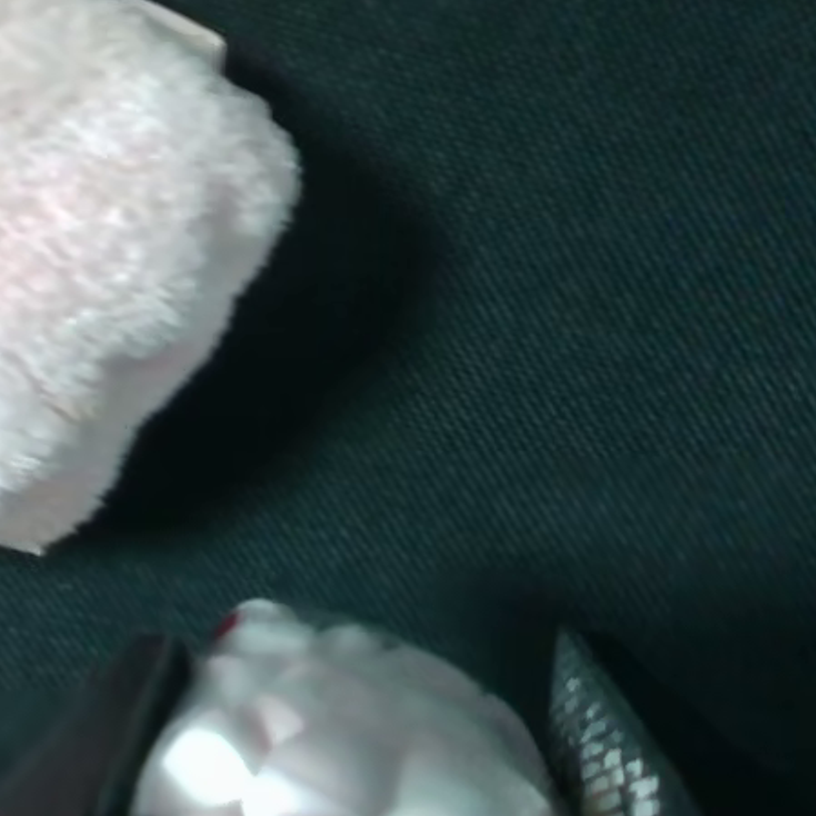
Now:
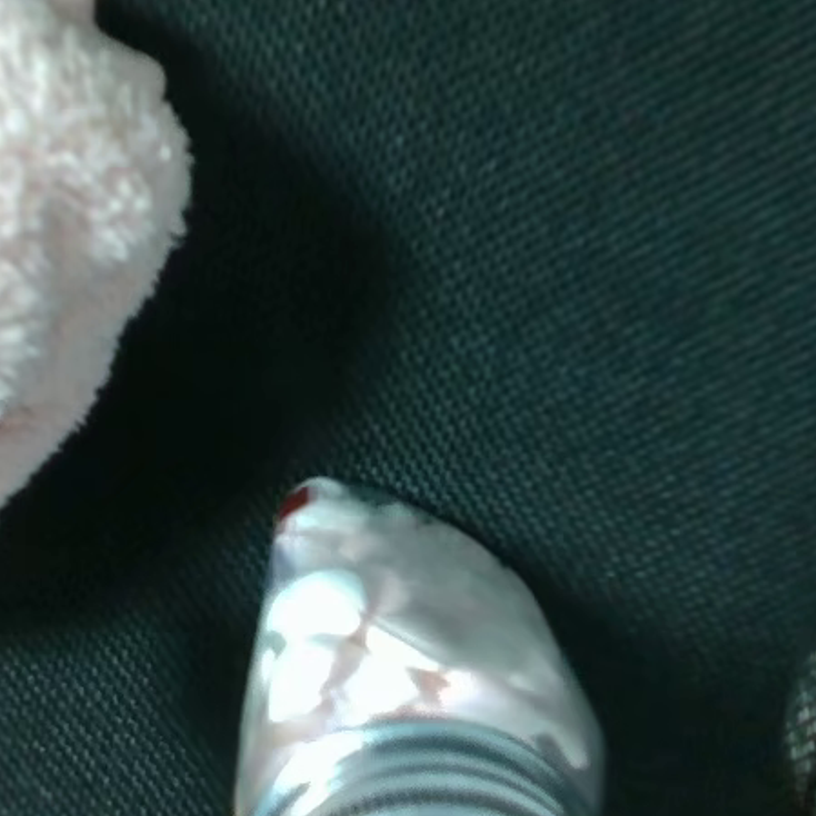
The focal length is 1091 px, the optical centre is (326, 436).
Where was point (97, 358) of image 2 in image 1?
[223, 313]
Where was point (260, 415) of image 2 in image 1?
[326, 373]
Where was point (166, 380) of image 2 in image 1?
[253, 344]
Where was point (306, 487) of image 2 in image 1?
moved
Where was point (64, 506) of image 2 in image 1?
[170, 441]
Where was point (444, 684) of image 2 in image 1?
moved
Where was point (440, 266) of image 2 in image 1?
[471, 258]
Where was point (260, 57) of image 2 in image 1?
[336, 94]
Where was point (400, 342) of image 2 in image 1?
[438, 317]
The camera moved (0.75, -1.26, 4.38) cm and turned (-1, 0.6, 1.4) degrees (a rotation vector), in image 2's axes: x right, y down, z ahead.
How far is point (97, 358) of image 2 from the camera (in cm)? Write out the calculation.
Match in image 1: (223, 313)
Lens distortion: small
Without the rotation = (223, 313) rotated by (1, -0.6, -1.4) degrees = (208, 296)
Parallax in x = 208 - 97 = 111 px
Pixels from centre = 208 - 326 = -118 px
Depth = (focal length * move right - pixels from centre * move ahead) / parallax = (1091 * 0.75 - (-118) * 4.38) / 111 = (818.25 - (-516.84)) / 111 = 1335.09 / 111 = 12.0 cm
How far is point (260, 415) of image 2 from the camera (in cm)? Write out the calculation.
Match in image 1: (326, 373)
Lens distortion: small
Without the rotation = (326, 373) rotated by (1, -0.6, -1.4) degrees = (313, 354)
Parallax in y = 354 - 415 = -61 px
Pixels from centre = 354 - 436 = -82 px
Depth = (focal length * move down - pixels from centre * move ahead) / parallax = (1091 * (-1.26) - (-82) * 4.38) / (-61) = (-1374.66 - (-359.16)) / (-61) = -1015.5 / (-61) = 16.6 cm
